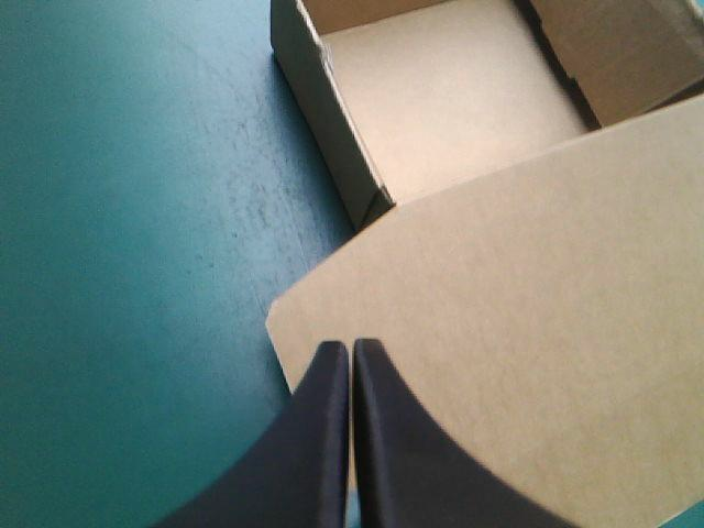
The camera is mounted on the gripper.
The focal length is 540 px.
> closer one? the tray at [451, 99] / point [281, 251]
I'd say point [281, 251].
> closer one? point [402, 85] / point [263, 499]
I'd say point [263, 499].
> closer one? point [199, 25] / point [146, 361]
I'd say point [146, 361].
> depth from camera for point [692, 23]
No need to be exact.
It's about 0.37 meters away.
> Under 0.2 meters from the camera, point [154, 176]?
no
> Compute the norm of the vector from the tray at [451, 99] to point [154, 176]. No need to be exact.
Estimated: 0.24 meters.
